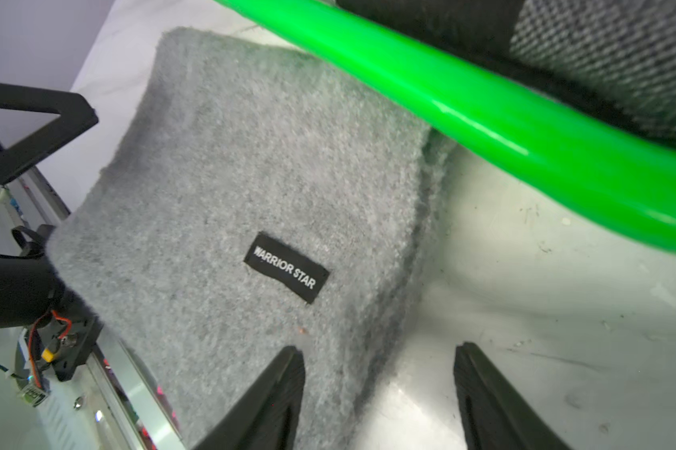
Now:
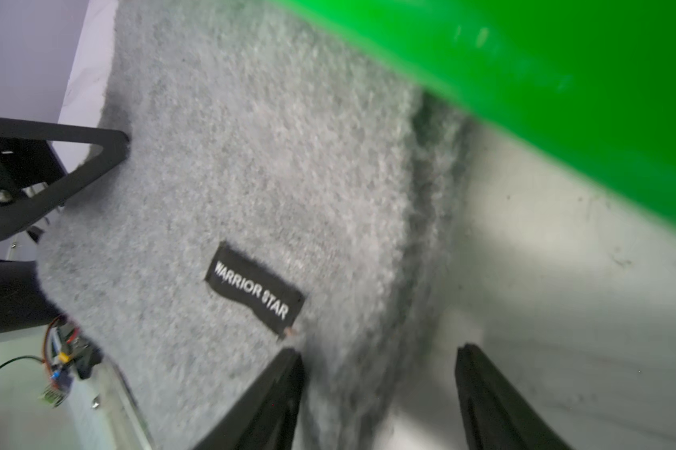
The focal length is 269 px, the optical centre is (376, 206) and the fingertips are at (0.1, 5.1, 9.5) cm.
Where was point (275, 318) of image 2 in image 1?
[305, 288]
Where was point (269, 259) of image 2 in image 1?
[301, 245]
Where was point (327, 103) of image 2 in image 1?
[367, 135]
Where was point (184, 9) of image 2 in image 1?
[237, 54]
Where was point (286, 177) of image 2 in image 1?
[320, 183]
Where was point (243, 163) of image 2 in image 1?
[283, 172]
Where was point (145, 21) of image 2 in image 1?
[193, 56]
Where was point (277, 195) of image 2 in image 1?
[310, 196]
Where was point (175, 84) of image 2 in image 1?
[220, 108]
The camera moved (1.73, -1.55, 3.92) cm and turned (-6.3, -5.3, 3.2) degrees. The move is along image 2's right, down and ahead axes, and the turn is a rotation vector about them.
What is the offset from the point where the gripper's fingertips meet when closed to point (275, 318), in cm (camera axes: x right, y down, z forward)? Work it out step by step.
Match in image 1: (305, 288)
Lens distortion: small
Without the rotation = (305, 288) rotated by (6.3, 5.3, -3.2) degrees = (336, 258)
Disparity in x = 336 - 275 = 61 px
Pixels from centre = 336 - 376 = -40 px
Depth = (focal length * move right - pixels from centre * move ahead) / disparity = (269 * 1.73 - (-40) * 3.92) / 61 = (465.37 - (-156.8)) / 61 = 622.17 / 61 = 10.2 cm
Right of the camera ≈ -3.8 cm
Down from the camera ≈ 4.0 cm
Offset = (right, down, depth) - fingertips = (-3.8, 4.0, 10.2) - (0.1, 5.1, 9.5) = (-3.9, -1.1, 0.7) cm
Between the fingers? maybe
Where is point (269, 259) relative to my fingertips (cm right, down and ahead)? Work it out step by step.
Match in image 1: (301, 245)
Lens distortion: small
Without the rotation = (301, 245) rotated by (6.3, 5.3, -3.2) degrees = (329, 218)
Disparity in x = 329 - 269 = 60 px
Pixels from centre = 329 - 376 = -47 px
Depth = (focal length * move right - pixels from centre * move ahead) / disparity = (269 * 1.73 - (-47) * 3.92) / 60 = (465.37 - (-184.24)) / 60 = 649.61 / 60 = 10.8 cm
Right of the camera = (x - centre x) * depth / focal length = (269 - 376) * 10.8 / 269 = -4.3 cm
Down from the camera = (y - centre y) * depth / focal length = (259 - 206) * 10.8 / 269 = 2.1 cm
Offset = (right, down, depth) - fingertips = (-4.3, 2.1, 10.8) - (0.1, 5.1, 9.5) = (-4.4, -3.0, 1.3) cm
Between the fingers? no
